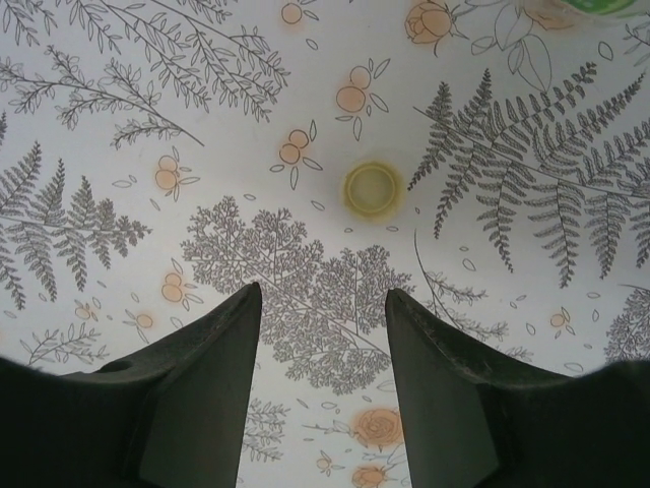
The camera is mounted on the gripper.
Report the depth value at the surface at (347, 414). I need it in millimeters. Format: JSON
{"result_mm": 232}

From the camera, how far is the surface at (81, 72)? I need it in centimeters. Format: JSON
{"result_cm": 17.8}

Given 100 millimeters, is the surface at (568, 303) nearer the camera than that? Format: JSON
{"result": false}

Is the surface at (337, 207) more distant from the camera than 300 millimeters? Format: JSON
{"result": false}

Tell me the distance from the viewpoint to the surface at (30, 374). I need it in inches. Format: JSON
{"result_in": 1.5}

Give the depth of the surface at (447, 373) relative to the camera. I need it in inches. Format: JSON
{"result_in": 2.9}

